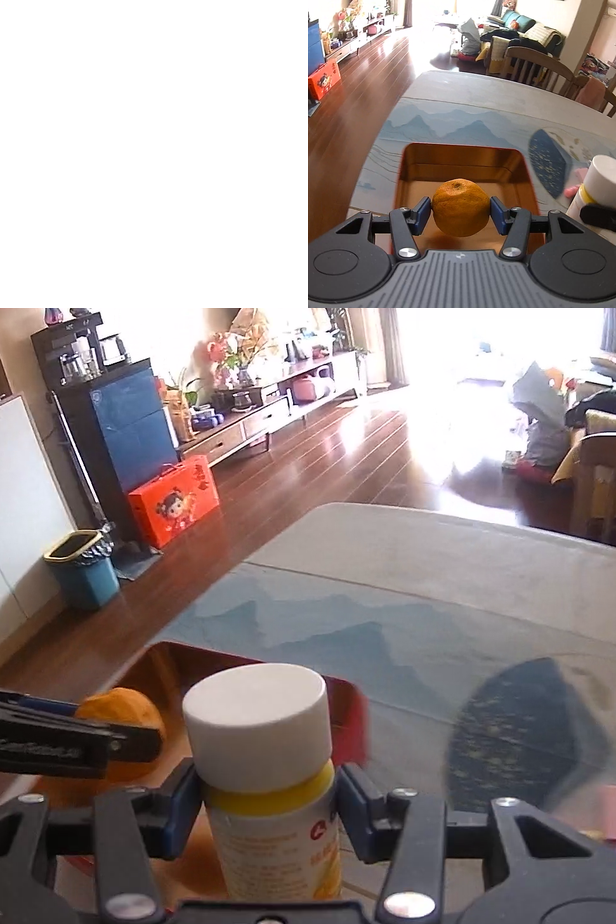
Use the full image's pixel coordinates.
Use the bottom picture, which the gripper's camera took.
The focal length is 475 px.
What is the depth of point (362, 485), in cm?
248.3
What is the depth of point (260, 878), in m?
0.118
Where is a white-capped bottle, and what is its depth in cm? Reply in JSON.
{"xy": [275, 798], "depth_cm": 11.1}
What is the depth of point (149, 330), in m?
2.228
